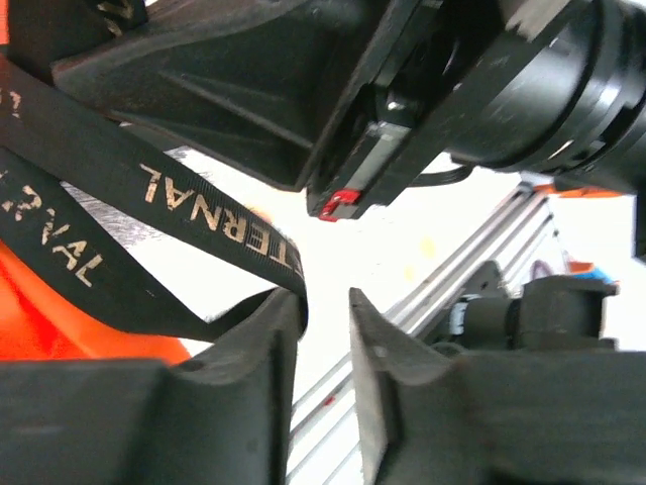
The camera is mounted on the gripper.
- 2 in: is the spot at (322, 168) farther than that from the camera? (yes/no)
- Yes
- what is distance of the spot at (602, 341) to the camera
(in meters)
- I'd estimate 0.308 m.
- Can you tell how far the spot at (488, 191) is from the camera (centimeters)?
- Roughly 51.7 cm from the viewpoint.
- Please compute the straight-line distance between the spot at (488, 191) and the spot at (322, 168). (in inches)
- Somewhere around 17.8 in.
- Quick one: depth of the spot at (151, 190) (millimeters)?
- Maybe 124 mm.
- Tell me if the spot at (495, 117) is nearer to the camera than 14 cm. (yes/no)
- Yes
